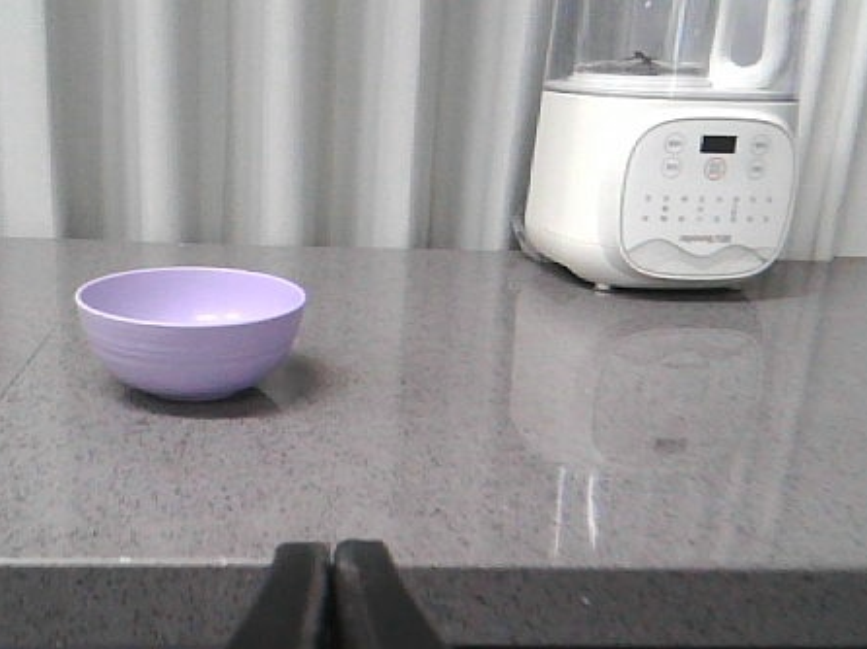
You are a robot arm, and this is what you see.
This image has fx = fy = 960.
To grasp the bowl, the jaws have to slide left.
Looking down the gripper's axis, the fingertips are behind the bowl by 381 millimetres.
